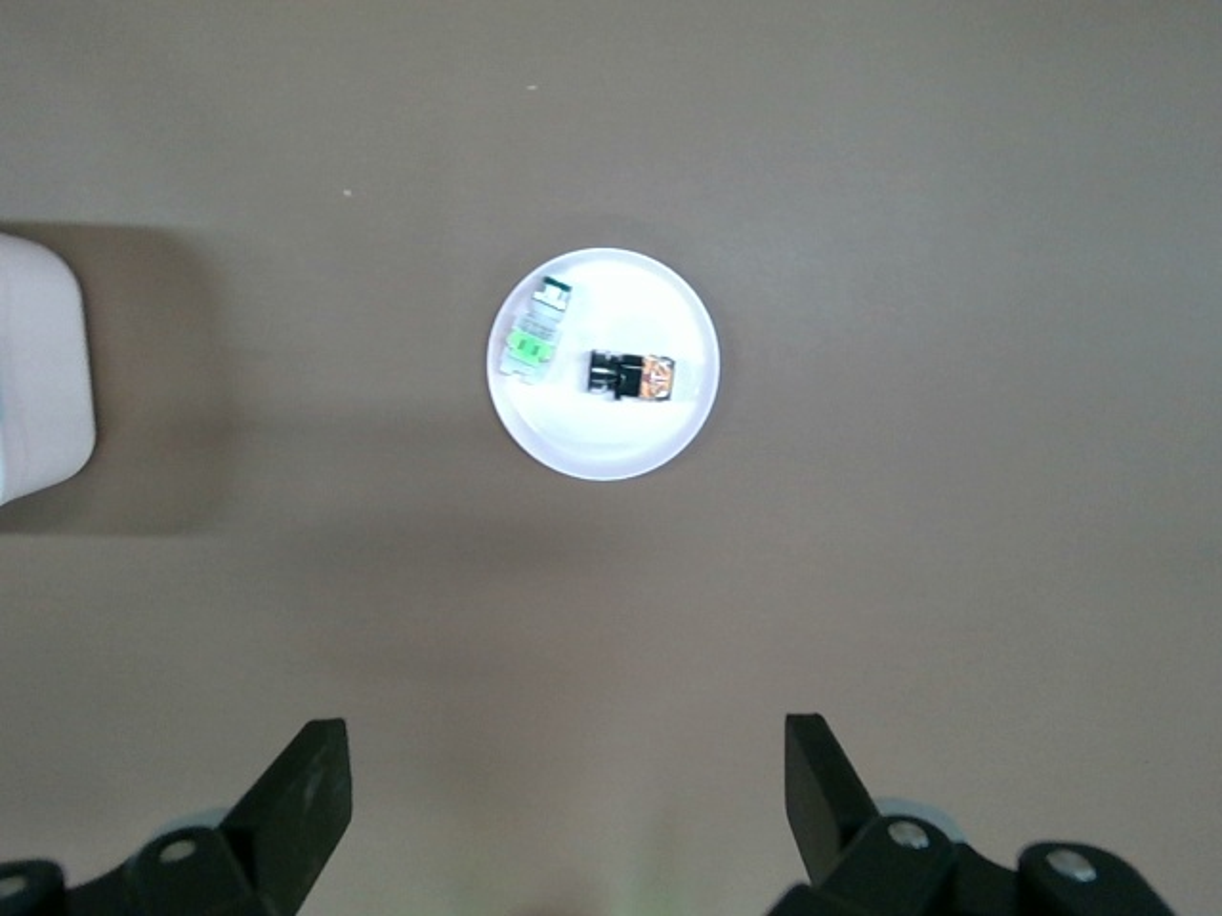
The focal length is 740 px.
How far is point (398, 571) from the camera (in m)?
0.64
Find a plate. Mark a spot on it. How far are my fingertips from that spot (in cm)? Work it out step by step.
Where the fingertips would meet: at (566, 730), depth ≈ 16.4 cm
Plate: at (631, 306), depth ≈ 59.5 cm
Forward = object depth - fingertip depth = 59.5 - 16.4 = 43.1 cm
Right of the fingertips ≈ 2.3 cm
Down from the fingertips ≈ -18.4 cm
Distance = sqrt(forward^2 + right^2 + down^2) = sqrt(43.1^2 + 2.3^2 + (-18.4)^2) = 46.9 cm
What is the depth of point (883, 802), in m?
0.67
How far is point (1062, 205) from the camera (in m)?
0.58
